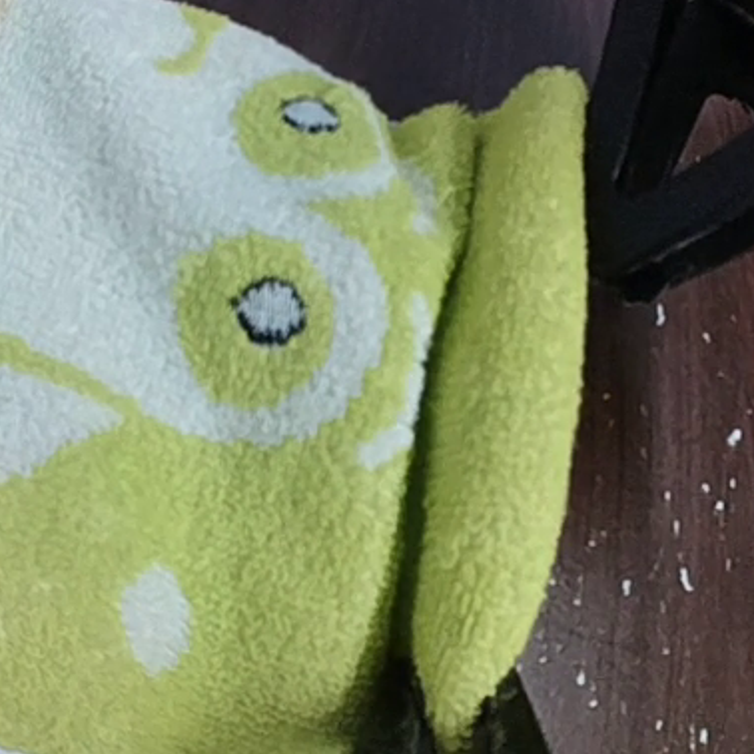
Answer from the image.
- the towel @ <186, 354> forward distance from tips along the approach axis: 0.5 inches
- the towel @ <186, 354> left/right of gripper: Left
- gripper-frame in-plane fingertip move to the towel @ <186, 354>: Left: 1.4 inches; up: 2.0 inches
